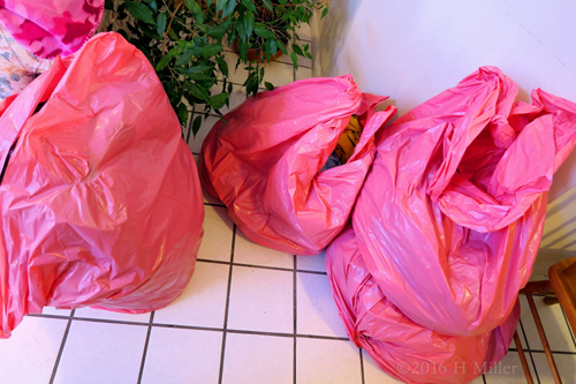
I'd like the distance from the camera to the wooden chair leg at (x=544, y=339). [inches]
Approx. 44.4in
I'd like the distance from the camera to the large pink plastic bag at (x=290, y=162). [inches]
Approx. 43.2in
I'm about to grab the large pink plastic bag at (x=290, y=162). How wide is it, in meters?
Approx. 0.494m
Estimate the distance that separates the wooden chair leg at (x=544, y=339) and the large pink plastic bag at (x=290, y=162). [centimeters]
Approx. 81.1cm
